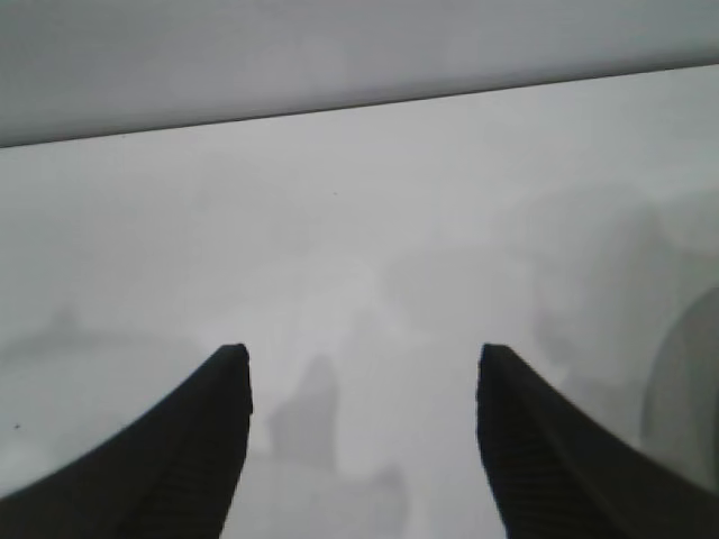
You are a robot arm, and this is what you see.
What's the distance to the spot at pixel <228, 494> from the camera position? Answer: about 4.2 in
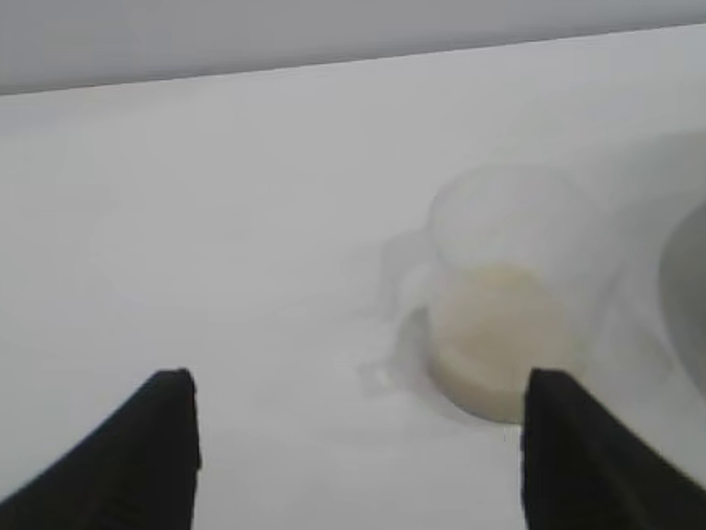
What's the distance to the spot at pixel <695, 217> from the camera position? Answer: about 16.0 in
